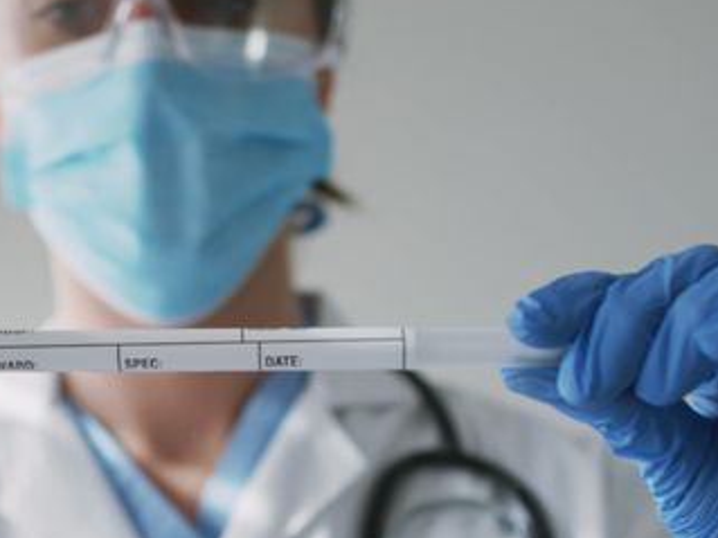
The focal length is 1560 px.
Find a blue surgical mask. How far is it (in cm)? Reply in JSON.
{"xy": [165, 174], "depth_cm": 64.3}
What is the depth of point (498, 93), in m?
0.876
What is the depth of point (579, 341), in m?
0.490
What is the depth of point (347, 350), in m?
0.503
